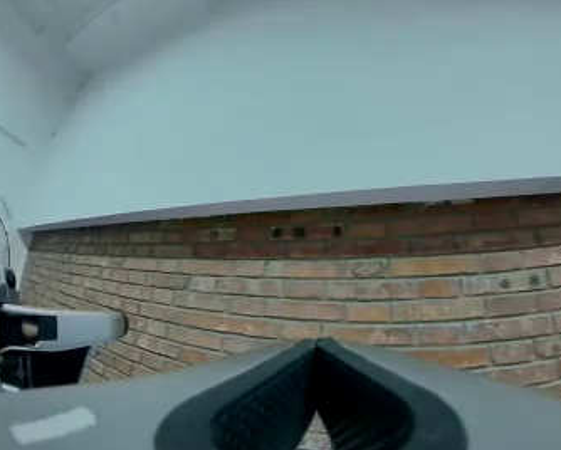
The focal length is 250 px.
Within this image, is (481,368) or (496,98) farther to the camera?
(496,98)

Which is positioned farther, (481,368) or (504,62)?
(504,62)

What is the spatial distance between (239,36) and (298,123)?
882 millimetres

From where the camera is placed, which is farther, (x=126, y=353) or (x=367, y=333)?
(x=126, y=353)

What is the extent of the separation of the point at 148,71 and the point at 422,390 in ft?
6.784

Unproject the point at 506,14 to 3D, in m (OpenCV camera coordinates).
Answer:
(0.938, -0.911, 0.624)

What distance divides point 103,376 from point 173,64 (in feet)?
5.599

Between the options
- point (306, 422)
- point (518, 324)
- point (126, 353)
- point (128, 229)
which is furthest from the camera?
point (128, 229)

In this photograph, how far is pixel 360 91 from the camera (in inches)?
29.06

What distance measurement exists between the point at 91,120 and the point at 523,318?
2.583 metres

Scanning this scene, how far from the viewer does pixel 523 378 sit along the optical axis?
405 millimetres

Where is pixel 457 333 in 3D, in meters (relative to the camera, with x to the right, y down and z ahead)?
(0.435, 0.280, 0.519)

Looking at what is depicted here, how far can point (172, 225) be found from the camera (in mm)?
1046

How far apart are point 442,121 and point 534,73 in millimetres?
442

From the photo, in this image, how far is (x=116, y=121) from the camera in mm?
1393

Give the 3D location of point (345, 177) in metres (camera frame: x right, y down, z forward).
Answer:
(0.169, -0.127, 0.646)

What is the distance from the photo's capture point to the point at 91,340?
0.586 feet

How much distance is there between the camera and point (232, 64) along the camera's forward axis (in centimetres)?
109.8

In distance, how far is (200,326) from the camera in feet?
2.694

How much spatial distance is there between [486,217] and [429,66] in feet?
1.765

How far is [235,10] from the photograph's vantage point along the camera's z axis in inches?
55.35

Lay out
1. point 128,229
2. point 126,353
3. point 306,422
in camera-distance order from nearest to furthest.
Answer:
point 306,422, point 126,353, point 128,229

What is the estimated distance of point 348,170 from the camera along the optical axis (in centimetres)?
65.0
